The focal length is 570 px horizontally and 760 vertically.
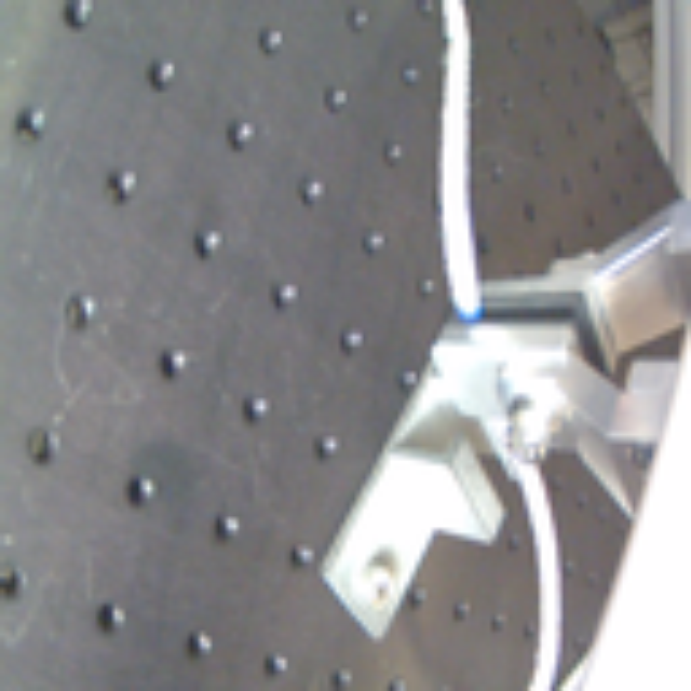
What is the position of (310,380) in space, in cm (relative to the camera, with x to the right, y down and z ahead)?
(-0.9, 0.8, 16.0)

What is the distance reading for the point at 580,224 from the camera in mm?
253

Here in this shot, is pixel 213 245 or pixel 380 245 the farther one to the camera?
pixel 380 245

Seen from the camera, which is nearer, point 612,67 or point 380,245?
point 380,245

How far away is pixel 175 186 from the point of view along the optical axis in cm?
13.7

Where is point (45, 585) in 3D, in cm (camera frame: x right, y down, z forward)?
(-6.8, 4.2, 11.5)

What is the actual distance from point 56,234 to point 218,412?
5.3 centimetres

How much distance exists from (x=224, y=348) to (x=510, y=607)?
0.146 metres

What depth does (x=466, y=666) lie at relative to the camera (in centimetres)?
20.0

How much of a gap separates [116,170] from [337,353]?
0.242ft

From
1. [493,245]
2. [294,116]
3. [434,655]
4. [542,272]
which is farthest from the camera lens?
[542,272]

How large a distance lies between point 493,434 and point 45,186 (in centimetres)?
13.5

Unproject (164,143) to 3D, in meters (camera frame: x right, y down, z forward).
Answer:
(-0.044, -0.038, 0.135)

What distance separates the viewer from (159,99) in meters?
0.134

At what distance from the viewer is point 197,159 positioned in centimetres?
14.0

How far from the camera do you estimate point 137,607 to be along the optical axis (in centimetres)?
12.8

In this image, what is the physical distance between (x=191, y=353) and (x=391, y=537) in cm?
7.7

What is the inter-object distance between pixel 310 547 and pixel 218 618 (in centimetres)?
3.1

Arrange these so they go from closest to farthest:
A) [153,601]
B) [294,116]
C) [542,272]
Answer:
[153,601] → [294,116] → [542,272]

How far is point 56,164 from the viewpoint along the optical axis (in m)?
0.119

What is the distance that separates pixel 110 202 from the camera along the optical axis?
0.127 meters

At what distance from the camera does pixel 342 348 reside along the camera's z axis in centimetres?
17.3

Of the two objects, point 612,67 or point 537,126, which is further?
point 612,67
